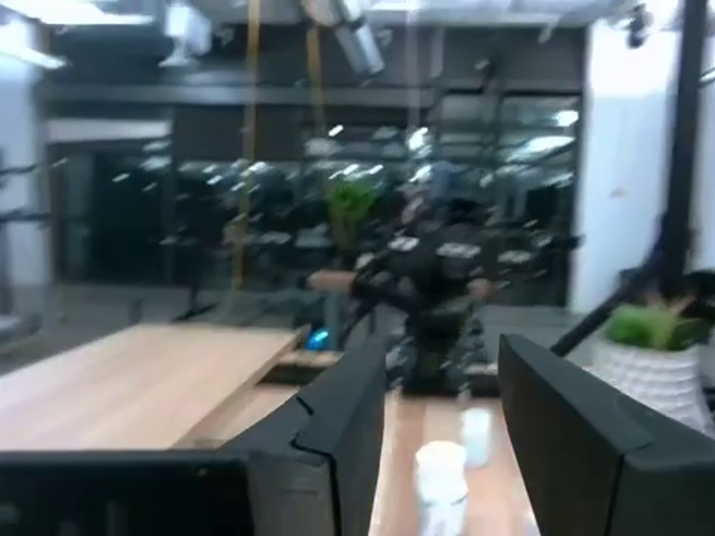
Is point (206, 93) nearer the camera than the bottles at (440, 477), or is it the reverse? bottles at (440, 477)
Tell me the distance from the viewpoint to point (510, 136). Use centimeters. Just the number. 412.3
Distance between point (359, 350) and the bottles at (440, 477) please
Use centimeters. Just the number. 34.8
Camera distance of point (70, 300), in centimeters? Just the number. 451.5
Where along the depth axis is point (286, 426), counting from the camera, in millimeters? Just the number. 66
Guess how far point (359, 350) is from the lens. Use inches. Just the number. 3.8
